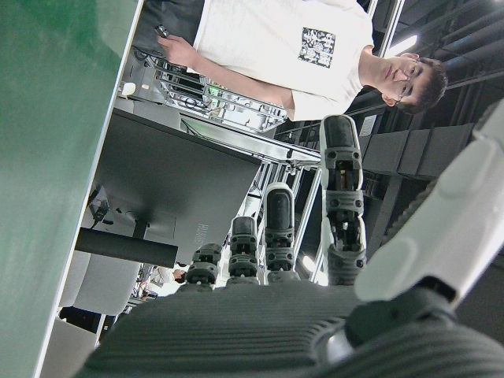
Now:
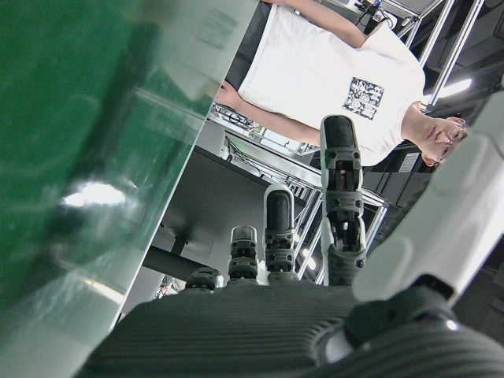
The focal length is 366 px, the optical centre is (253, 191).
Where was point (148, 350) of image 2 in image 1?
on the gripper
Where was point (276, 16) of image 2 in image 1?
out of view
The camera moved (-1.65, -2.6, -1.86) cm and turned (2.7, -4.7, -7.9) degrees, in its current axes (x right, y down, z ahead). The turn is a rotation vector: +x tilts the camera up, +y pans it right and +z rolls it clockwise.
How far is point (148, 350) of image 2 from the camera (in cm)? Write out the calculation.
In image 1: it moves with the camera, so can't triangulate
Depth ≈ 7.3 cm
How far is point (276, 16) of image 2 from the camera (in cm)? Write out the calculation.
In image 1: out of view, so can't triangulate
Depth ≈ 126.4 cm
